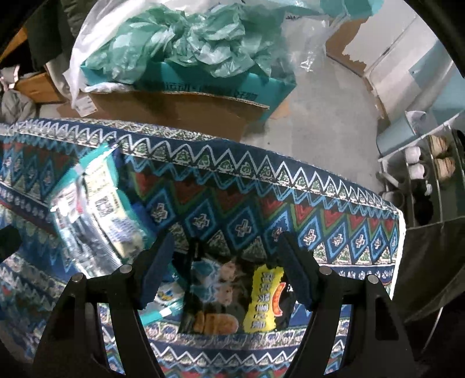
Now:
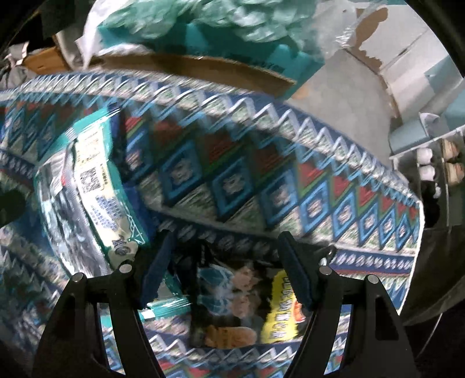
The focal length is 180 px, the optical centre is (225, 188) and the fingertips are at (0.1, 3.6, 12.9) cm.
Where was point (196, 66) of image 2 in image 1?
[175, 99]
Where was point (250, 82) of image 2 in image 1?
[228, 110]
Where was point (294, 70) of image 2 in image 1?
[266, 95]
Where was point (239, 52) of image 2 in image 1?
[213, 83]
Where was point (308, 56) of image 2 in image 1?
[279, 81]
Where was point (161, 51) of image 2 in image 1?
[141, 88]
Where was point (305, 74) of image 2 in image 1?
[280, 96]
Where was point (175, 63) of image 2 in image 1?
[155, 97]
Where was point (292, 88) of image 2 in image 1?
[267, 112]
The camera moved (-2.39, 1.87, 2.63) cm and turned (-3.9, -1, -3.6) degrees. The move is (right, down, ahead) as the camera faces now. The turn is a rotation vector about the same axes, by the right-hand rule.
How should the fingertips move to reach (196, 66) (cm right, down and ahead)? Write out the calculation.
Same point in image 1: (175, 99)
Lens distortion: too large to triangulate
Depth ≈ 22.3 cm
Right of the camera ≈ -4.2 cm
Down from the camera ≈ -18.3 cm
Offset = (right, down, depth) - fingertips = (-4.2, -18.3, 22.3) - (0.1, 3.6, 12.9) = (-4.3, -21.9, 9.4) cm
Between the fingers? no
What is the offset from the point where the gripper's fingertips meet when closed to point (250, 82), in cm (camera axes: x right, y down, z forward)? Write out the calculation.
Same point in image 1: (228, 110)
Lens distortion: too large to triangulate
Depth ≈ 25.2 cm
Right of the camera ≈ 4.2 cm
Down from the camera ≈ -17.0 cm
Offset = (right, down, depth) - fingertips = (4.2, -17.0, 25.2) - (0.1, 3.6, 12.9) = (4.1, -20.6, 12.3) cm
Between the fingers? no
